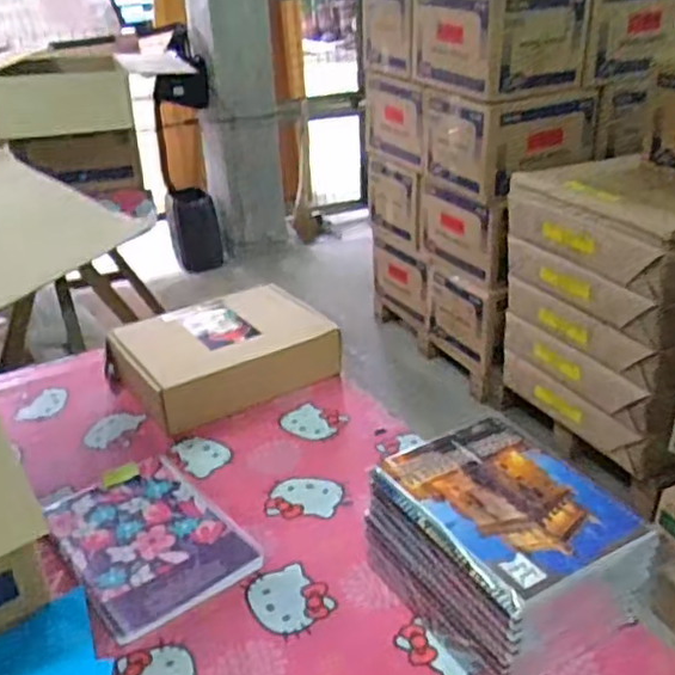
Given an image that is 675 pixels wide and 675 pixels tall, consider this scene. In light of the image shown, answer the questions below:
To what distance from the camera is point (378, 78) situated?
99.10 inches

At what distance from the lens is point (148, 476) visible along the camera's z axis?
85.8 cm

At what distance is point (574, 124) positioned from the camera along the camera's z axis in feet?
7.260

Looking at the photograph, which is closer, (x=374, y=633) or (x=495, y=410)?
(x=374, y=633)

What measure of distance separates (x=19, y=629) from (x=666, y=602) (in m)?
1.424

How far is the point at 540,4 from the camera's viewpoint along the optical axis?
1.945 meters

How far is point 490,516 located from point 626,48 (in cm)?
187.6

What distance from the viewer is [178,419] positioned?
3.053 ft

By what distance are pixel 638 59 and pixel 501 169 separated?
1.521 feet

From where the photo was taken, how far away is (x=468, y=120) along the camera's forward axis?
2152 millimetres

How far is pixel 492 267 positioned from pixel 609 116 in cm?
54.6

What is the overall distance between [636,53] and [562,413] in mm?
1019

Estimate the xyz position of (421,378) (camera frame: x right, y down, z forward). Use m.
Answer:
(0.301, 0.146, 2.677)

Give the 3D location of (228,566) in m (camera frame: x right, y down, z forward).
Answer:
(-0.107, 0.227, 0.734)

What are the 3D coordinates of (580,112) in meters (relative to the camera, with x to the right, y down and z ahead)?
(0.715, -0.662, 2.195)

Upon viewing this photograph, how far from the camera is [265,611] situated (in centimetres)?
69.4

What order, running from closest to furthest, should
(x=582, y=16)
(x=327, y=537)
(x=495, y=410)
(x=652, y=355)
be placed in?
1. (x=327, y=537)
2. (x=652, y=355)
3. (x=582, y=16)
4. (x=495, y=410)

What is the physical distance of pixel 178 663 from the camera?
0.646 meters

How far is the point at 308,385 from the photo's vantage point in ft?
3.394

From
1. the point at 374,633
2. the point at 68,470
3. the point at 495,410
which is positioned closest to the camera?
the point at 374,633

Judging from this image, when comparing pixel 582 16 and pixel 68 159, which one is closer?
pixel 68 159

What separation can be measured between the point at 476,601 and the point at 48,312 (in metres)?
1.967

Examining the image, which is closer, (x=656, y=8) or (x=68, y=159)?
(x=68, y=159)
